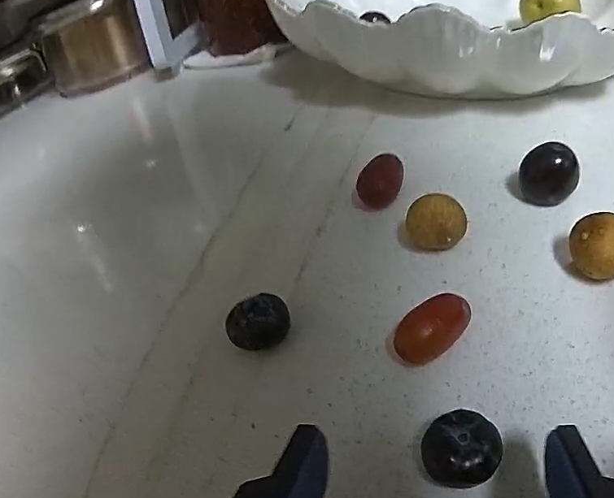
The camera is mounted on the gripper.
Which one's nearer, the dark red grape @ (379,181) or the spot at pixel (172,474)?
spot at pixel (172,474)
Does the dark round grape @ (548,172) or the blueberry @ (463,449) sit farther from the camera?
dark round grape
Can you tell how far the white worktop @ (75,260) is from the camera in cm? Just the number.
25
Compute the depth of the spot at pixel (142,124) in camera coordinates. Report lengths in cm. Just the number.
35
What is the distance between the white scalloped bowl @ (464,55) and the dark round grape @ (548,172), measured point to point in cm? Just the number.
8
distance the white worktop @ (75,260) and the dark red grape @ (379,181)
Report lengths in cm. Just the number.
16
How far from the camera would you say the white scalloped bowl @ (464,55) is in cm? Just the number.
23
